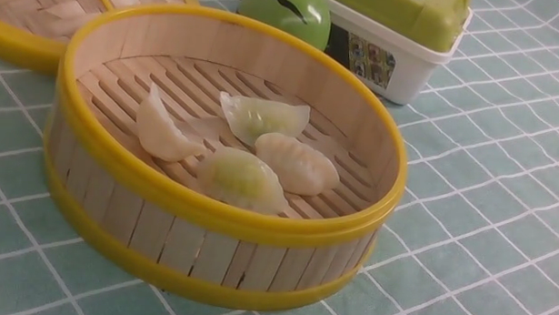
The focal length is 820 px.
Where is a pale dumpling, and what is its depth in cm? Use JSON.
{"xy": [305, 168], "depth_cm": 50.7}
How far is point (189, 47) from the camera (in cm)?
58.5
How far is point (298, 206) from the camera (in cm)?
50.9
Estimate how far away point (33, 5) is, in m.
0.577
